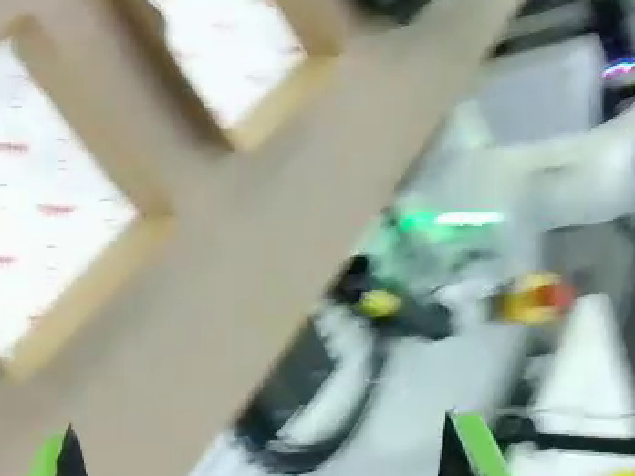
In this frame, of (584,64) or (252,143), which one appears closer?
(252,143)

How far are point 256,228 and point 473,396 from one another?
592mm

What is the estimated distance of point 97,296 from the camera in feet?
1.122

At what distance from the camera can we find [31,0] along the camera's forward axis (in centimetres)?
34.0

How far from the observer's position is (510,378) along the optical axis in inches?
39.75

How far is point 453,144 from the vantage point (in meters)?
0.873

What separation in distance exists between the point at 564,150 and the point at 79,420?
2.116 ft

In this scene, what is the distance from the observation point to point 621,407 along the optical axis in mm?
1160

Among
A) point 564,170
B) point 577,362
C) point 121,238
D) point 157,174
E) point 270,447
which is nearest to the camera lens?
point 121,238

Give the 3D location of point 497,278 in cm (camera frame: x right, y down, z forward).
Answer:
(25.5, 5.7, 91.4)

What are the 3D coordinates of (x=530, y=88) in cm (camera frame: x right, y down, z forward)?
(67.4, -46.7, 198.1)

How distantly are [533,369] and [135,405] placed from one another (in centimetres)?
83.3

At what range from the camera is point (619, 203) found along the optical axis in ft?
2.423

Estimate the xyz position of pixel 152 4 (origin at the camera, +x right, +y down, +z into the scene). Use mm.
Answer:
(-96, -137, 362)

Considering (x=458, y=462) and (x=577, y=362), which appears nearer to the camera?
(x=458, y=462)

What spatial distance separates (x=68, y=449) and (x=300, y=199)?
1.221 ft

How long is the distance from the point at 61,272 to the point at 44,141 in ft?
0.241

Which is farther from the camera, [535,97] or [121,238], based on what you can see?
[535,97]

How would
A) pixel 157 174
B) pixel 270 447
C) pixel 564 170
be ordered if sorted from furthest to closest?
1. pixel 564 170
2. pixel 270 447
3. pixel 157 174

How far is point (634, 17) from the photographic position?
220.9cm

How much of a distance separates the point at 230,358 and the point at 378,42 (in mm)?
305

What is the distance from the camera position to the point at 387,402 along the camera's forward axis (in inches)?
30.75

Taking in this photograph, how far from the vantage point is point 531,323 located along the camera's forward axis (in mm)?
1077
